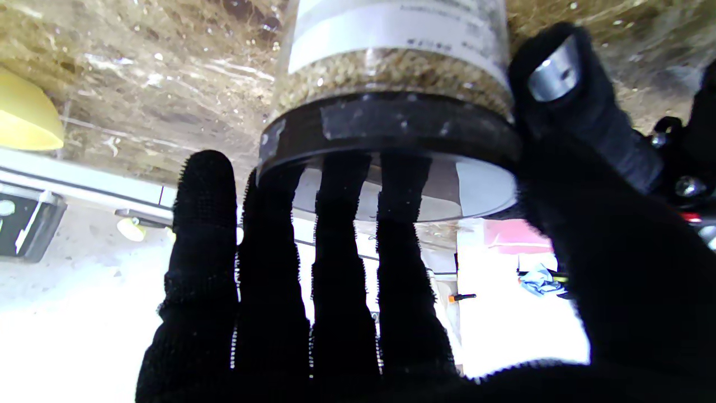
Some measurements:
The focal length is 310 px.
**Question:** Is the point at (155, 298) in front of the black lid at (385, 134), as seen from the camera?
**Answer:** No.

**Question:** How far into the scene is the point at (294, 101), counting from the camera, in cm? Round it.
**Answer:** Maybe 8 centimeters.

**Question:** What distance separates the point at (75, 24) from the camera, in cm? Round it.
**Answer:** I'd estimate 17 centimeters.

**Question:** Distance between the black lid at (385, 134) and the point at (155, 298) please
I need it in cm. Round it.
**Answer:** Somewhere around 63 centimeters.

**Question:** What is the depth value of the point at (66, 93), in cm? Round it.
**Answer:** Approximately 24 centimeters.

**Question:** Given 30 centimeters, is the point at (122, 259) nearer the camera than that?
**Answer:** No.

